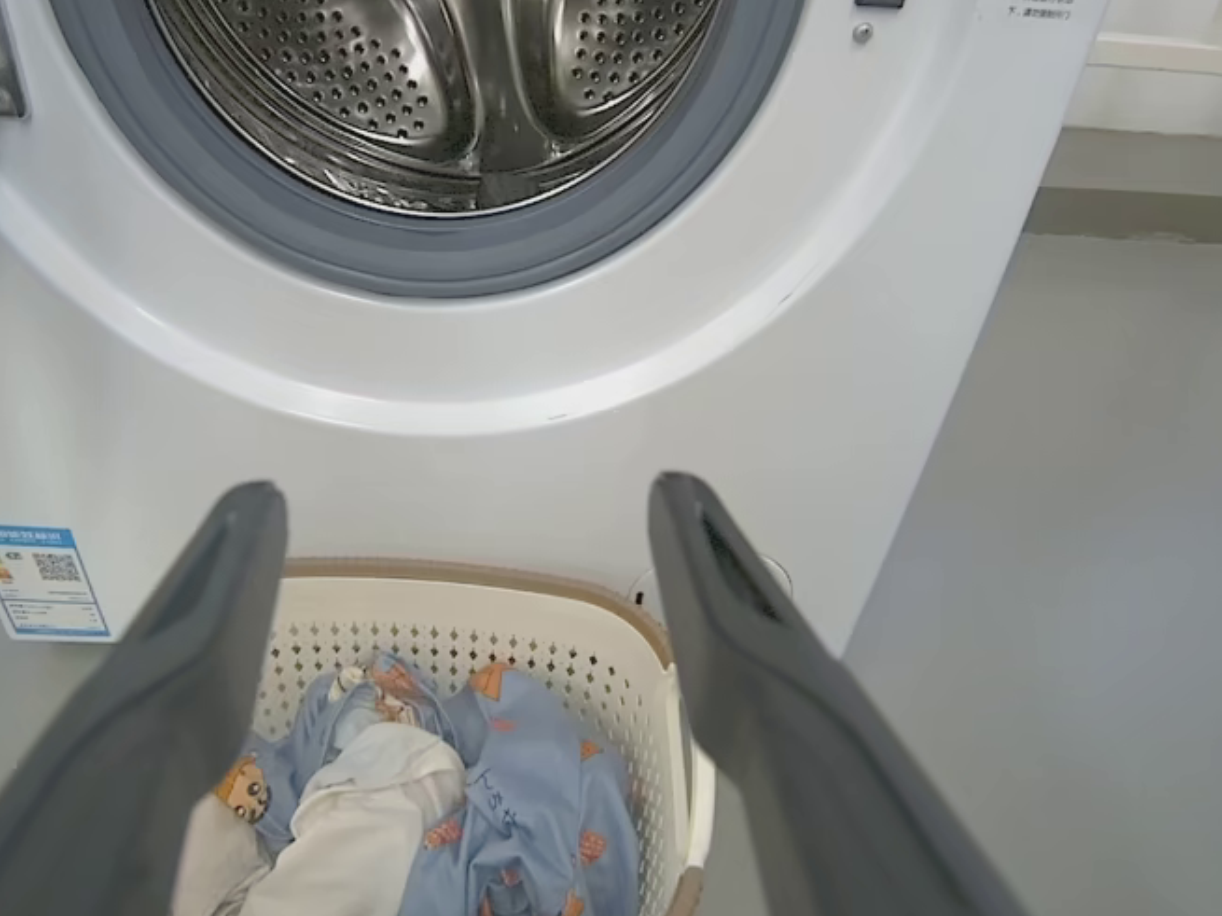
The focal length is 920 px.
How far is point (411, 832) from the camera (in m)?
0.453
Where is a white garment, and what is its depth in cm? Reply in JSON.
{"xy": [323, 903], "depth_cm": 43.6}
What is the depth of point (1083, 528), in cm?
77.0
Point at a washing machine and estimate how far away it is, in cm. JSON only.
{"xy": [323, 8], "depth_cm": 69.5}
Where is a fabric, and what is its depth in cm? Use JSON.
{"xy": [523, 866], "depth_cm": 42.7}
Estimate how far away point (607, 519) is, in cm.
54.2
